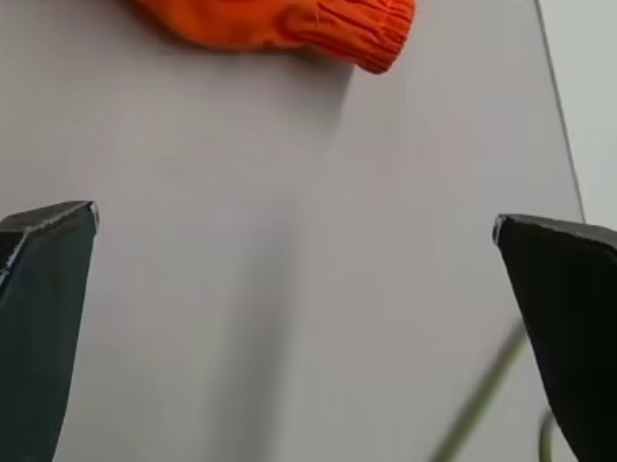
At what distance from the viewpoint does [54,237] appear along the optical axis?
80 millimetres

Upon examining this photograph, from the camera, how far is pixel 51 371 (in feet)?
0.252

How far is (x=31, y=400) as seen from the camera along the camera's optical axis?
0.229ft

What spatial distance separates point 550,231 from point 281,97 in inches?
4.07

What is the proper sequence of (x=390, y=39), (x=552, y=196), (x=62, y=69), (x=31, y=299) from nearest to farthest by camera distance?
1. (x=31, y=299)
2. (x=62, y=69)
3. (x=390, y=39)
4. (x=552, y=196)

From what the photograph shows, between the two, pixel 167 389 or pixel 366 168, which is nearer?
pixel 167 389

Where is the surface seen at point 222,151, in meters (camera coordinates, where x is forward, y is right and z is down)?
(0.159, -0.021, -0.020)

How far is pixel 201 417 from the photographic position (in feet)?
0.480

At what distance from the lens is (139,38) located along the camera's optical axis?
0.144 metres

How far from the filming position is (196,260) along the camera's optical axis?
0.492ft

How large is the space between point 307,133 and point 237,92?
26 millimetres

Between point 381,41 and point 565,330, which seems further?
point 381,41

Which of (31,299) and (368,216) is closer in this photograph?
(31,299)

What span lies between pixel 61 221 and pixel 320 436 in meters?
0.111

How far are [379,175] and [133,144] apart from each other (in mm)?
88

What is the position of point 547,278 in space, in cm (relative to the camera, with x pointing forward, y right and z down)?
(9.1, 3.2, 0.6)

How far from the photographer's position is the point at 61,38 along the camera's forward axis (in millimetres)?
128

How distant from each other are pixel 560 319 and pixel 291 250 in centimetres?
9.3

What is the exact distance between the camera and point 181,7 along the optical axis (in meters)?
0.144

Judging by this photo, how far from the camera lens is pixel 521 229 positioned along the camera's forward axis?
0.324ft

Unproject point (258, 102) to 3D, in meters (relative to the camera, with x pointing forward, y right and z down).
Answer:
(0.171, -0.013, -0.035)

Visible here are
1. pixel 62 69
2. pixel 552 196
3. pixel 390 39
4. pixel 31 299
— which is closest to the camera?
pixel 31 299

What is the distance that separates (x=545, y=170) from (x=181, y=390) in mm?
213
